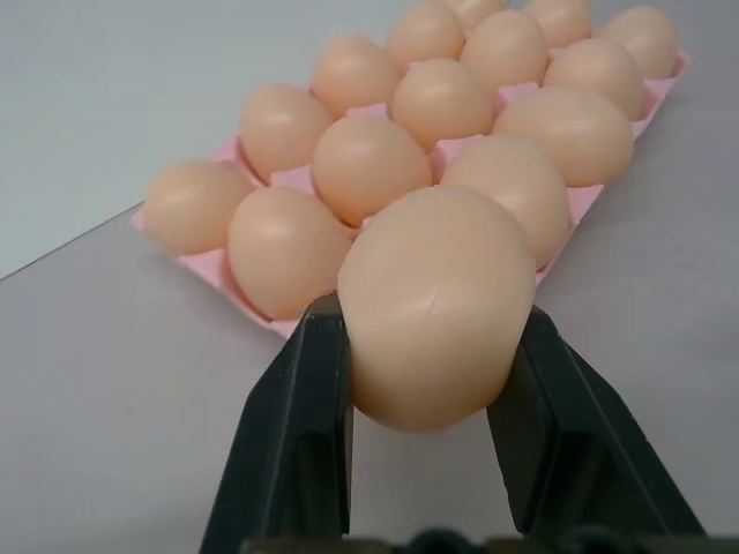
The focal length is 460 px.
How far off is the spot at pixel (409, 44) from whoever took this picture? Use cm.
Answer: 21.4 centimetres.
How far off is the spot at pixel (270, 196) from whoever took this picture? Use cm.
Answer: 14.0 centimetres.
How far off is the spot at pixel (656, 339) from whoever took this picture? Use cm.
Answer: 14.9 centimetres.
How far off is the spot at pixel (475, 409) from whoever took this picture? Use cm.
Answer: 7.6 centimetres.
How far off is the spot at pixel (415, 251) from whoever took this picture? Use cm.
Answer: 7.7 centimetres.
How far off is the spot at pixel (68, 296) from whoever took this picture? Use cm.
Answer: 18.2 centimetres.
Work out how far the spot at pixel (450, 331) is from the camera's viewpoint. Use cm.
Answer: 7.1 centimetres.
Distance of the spot at pixel (415, 251) relative to the spot at pixel (656, 339)? Use cm.
Answer: 11.6 centimetres.
